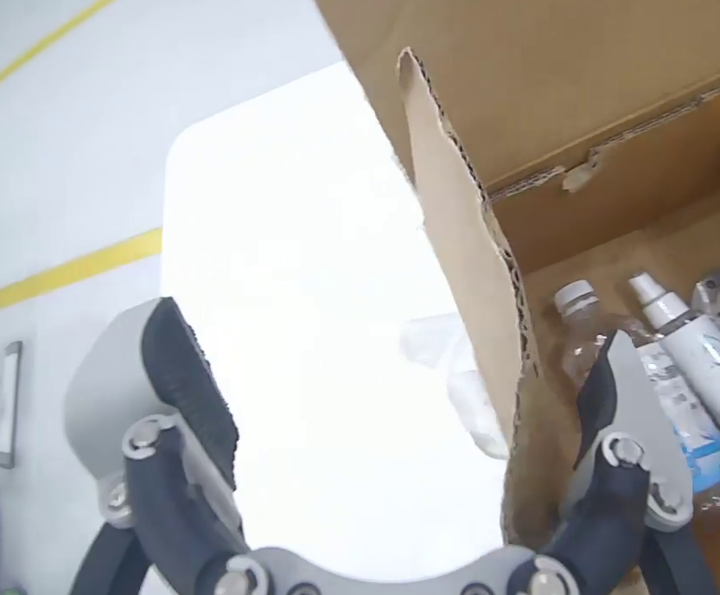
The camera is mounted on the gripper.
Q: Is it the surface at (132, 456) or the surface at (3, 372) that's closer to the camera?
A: surface at (132, 456)
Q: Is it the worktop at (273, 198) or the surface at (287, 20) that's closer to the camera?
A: worktop at (273, 198)
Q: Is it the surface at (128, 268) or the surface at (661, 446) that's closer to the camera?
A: surface at (661, 446)
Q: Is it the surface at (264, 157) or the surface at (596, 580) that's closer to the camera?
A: surface at (596, 580)
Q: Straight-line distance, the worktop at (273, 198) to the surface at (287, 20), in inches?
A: 52.4
